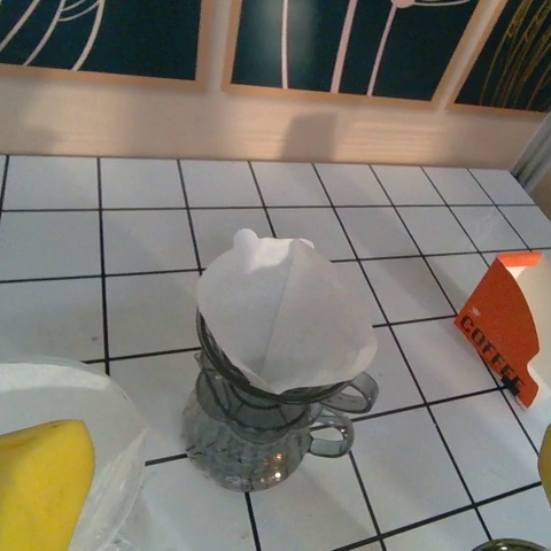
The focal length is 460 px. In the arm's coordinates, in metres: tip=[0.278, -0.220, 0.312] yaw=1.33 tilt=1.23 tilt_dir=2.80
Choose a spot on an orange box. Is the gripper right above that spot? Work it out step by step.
Orange box: pixel (502, 333)
Spot straight below the gripper: below the picture
Offset right in the picture ~ 0.277 m
Offset up in the picture ~ 0.248 m
Picture right, in the arm's axes = (cos(yaw), sin(yaw)) = (cos(1.33), sin(1.33)) = (0.238, 0.971)
Picture up, in the arm's axes = (-sin(yaw), cos(yaw)) = (-0.971, 0.238)
Move = offset right * picture right + offset up * picture up = 0.277 * (0.238, 0.971) + 0.248 * (-0.971, 0.238) = (-0.175, 0.328) m
Target = tip + move = (0.278, -0.220) + (-0.175, 0.328) = (0.103, 0.108) m
Distance to move = sqrt((-0.175)**2 + 0.328**2) = 0.372 m
Lined up (within 0.02 m)? 0.372 >= 0.02, so no
